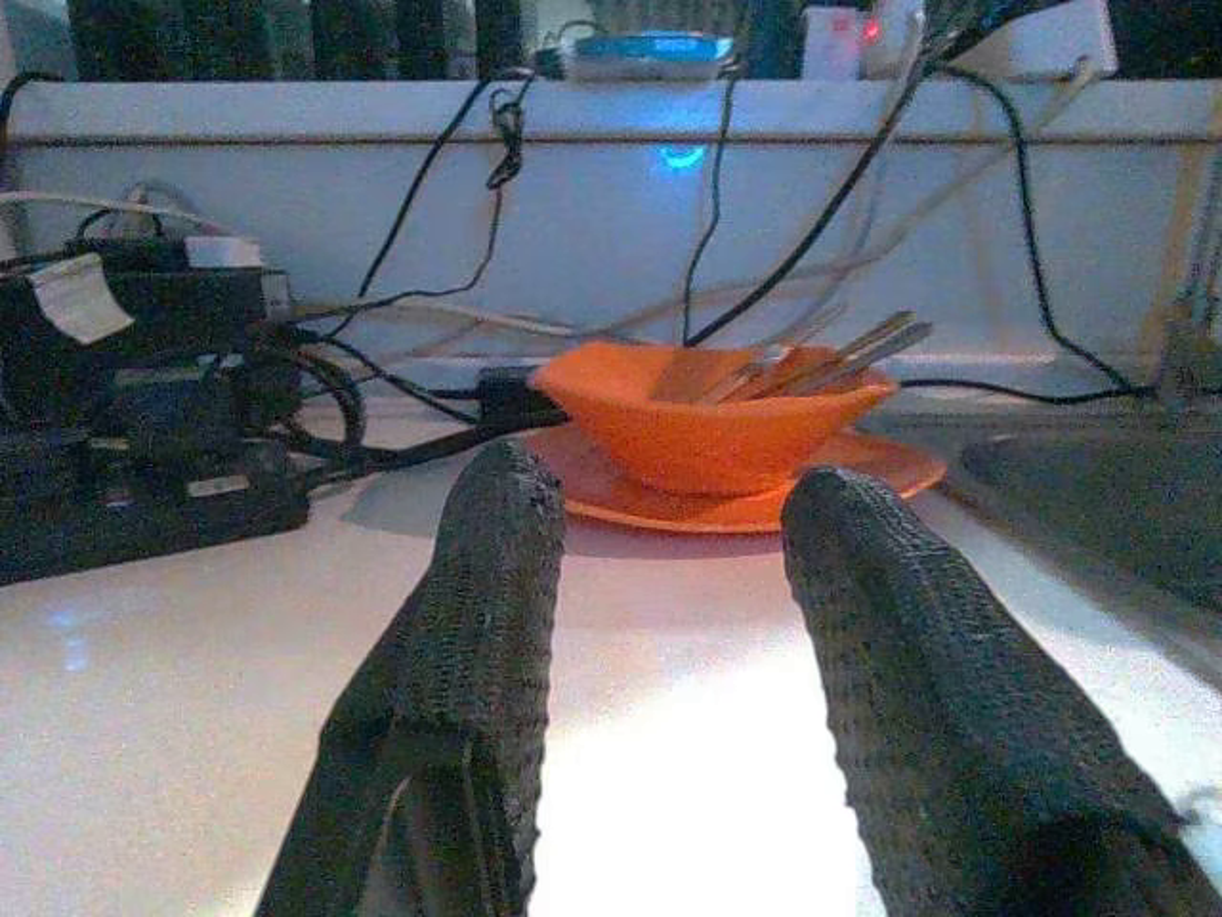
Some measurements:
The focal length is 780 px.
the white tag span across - 4 cm
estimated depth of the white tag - 46 cm
